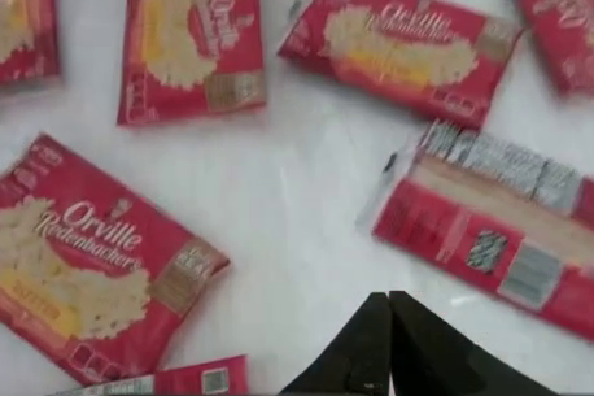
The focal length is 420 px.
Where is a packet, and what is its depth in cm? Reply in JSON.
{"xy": [61, 251], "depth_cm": 25.0}
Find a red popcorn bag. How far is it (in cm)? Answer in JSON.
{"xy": [193, 53], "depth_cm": 30.0}
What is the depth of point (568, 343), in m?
0.248
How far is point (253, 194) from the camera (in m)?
0.278
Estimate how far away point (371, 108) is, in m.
0.302
